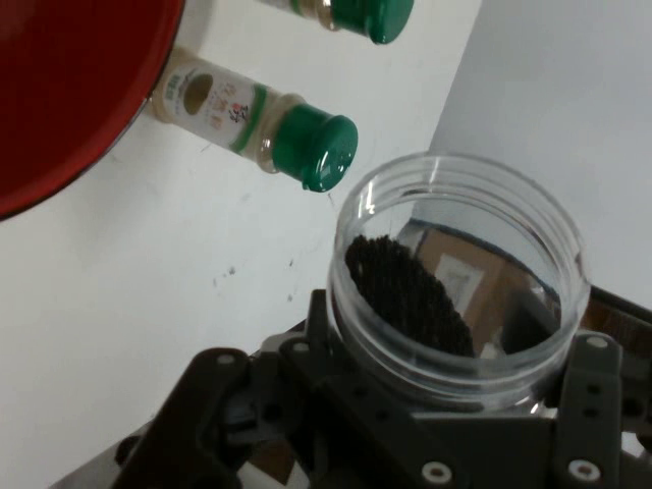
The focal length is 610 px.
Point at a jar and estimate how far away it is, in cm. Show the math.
Position in the image: (281, 132)
Endpoints: (240, 154), (270, 88)
Apparent size = √((270 - 240)² + (154 - 88)²) = 72 px
Physical size ≈ 3.3 cm
Depth = focal length · physical size / apparent size = 610 · 3.3 / 72 = 28.0 cm
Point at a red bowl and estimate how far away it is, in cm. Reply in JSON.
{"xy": [83, 61], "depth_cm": 21.2}
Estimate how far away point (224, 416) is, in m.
0.126
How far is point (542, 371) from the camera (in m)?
0.138
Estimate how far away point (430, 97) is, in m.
0.700
